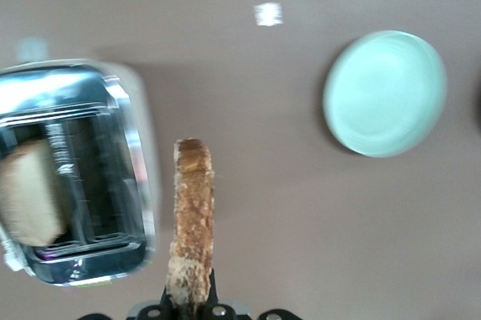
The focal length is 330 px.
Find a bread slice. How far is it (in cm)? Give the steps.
Pixel: (34, 210)
Endpoints: (16, 146), (44, 245)
Span in pixels = sqrt((44 - 16)^2 + (245 - 146)^2) = 103 px
Physical span: about 10.3 cm
Distance = focal length * physical span / span in pixels = 330 * 10.3 / 103 = 33.0 cm
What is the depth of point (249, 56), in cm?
50.2
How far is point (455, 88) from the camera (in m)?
0.561
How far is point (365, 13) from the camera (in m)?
0.505
